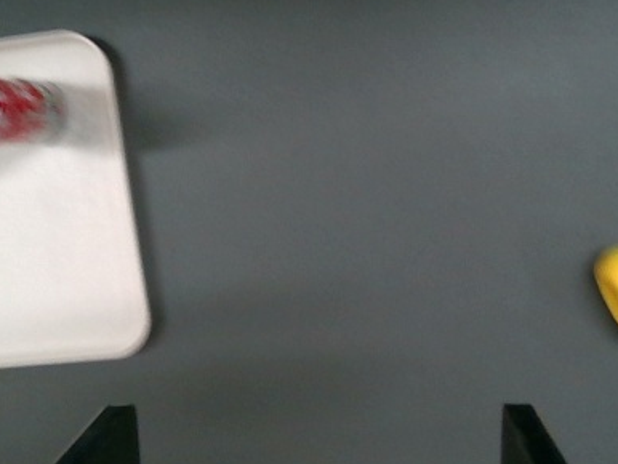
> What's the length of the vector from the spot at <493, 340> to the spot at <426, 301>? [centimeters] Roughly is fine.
The spot at <493, 340> and the spot at <426, 301> are 6 cm apart.
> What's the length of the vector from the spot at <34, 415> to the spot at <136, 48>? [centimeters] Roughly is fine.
The spot at <34, 415> and the spot at <136, 48> are 32 cm apart.
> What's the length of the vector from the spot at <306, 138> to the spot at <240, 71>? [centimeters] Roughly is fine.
The spot at <306, 138> and the spot at <240, 71> are 7 cm apart.
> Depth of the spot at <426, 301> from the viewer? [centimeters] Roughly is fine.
Relative to the camera, the spot at <426, 301> sits at a depth of 49 cm.
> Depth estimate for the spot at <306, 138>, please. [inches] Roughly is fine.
The distance from the camera to the spot at <306, 138> is 19 in.
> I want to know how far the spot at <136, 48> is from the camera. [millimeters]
The spot at <136, 48> is at a depth of 488 mm.
